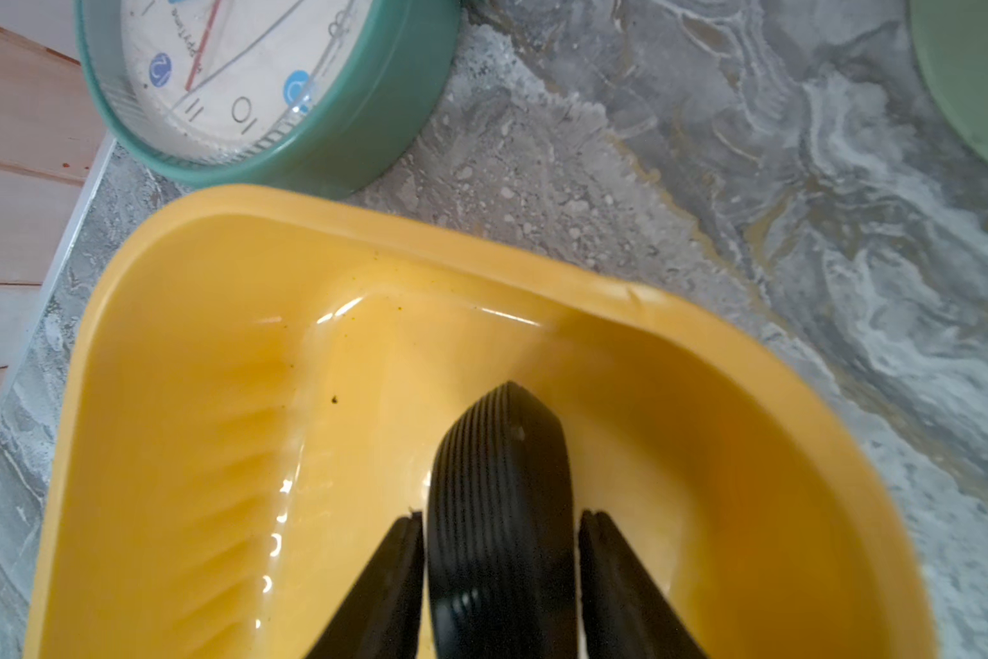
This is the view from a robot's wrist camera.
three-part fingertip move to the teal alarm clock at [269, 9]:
Left by 0.067 m, then up by 0.098 m, then forward by 0.084 m.
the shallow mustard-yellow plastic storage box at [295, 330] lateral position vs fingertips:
Left by 0.071 m.
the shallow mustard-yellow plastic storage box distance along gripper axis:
0.064 m.
